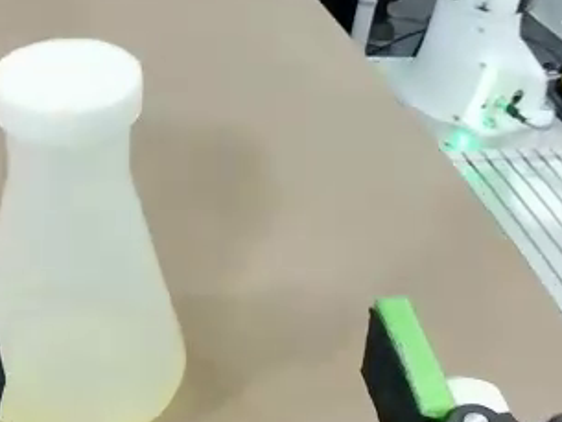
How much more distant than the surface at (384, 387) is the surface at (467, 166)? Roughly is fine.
64 centimeters.
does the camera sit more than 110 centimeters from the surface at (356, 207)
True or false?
False.
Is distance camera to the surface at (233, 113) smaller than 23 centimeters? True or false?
False.
